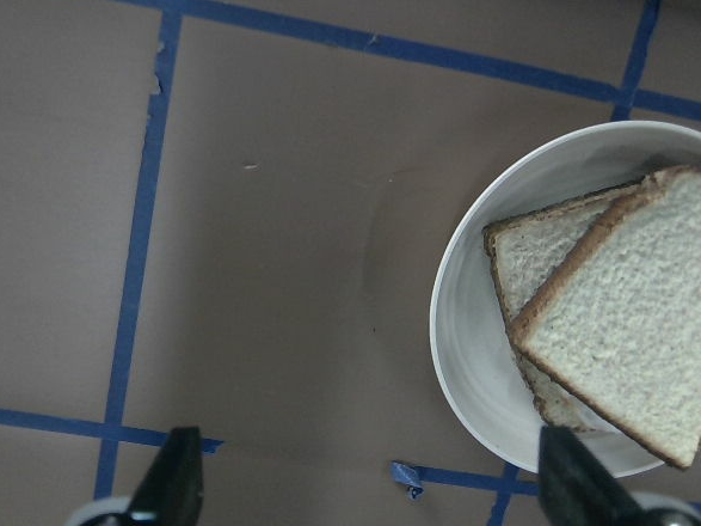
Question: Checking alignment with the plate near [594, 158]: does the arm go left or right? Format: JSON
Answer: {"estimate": "right"}

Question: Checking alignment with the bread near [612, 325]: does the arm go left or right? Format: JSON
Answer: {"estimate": "right"}

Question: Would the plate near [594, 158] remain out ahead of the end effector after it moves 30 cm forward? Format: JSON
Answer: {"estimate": false}

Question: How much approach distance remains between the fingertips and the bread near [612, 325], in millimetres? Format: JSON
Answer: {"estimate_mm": 126}

